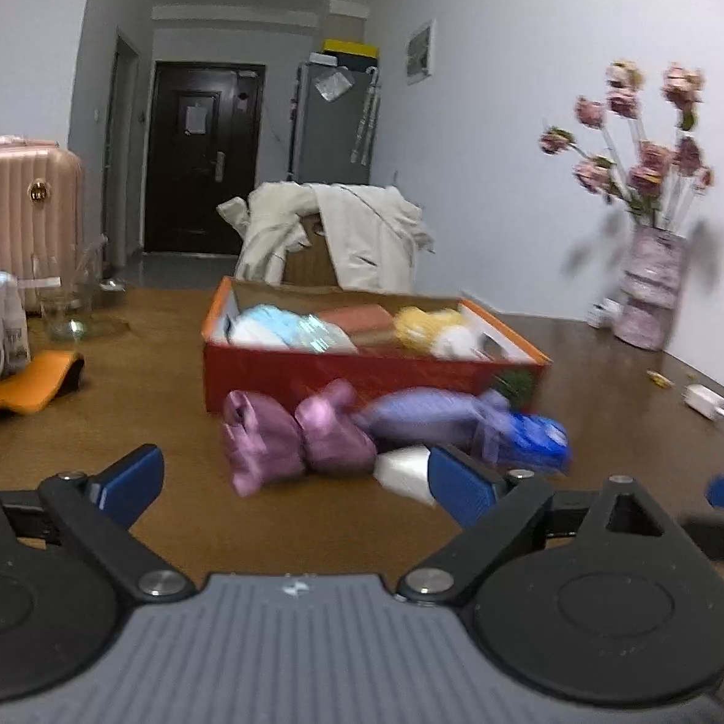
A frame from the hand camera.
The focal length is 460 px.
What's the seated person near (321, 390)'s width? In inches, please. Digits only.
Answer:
Not in the image
